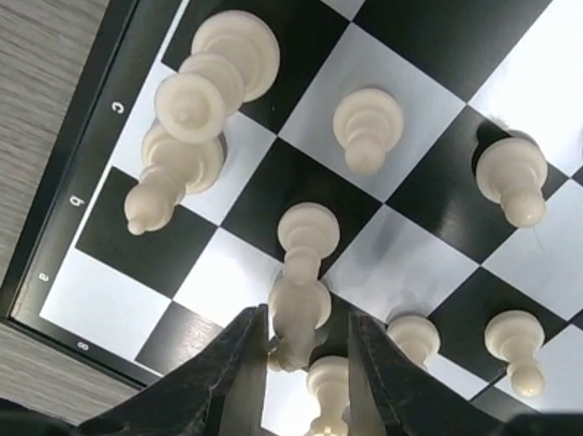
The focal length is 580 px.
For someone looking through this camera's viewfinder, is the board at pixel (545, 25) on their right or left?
Right.

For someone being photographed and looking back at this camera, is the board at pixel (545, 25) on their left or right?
Left.

